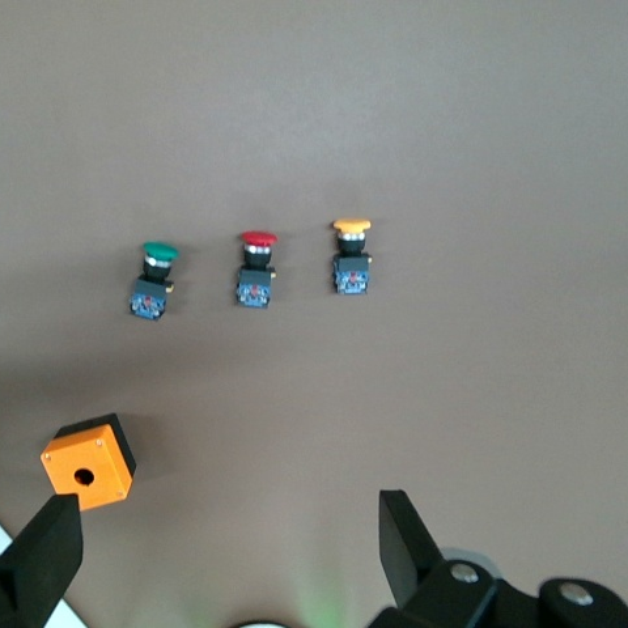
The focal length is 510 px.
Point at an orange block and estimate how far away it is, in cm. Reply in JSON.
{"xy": [87, 461], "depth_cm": 54.1}
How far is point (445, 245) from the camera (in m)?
0.563
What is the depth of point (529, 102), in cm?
52.8
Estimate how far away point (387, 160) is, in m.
0.537
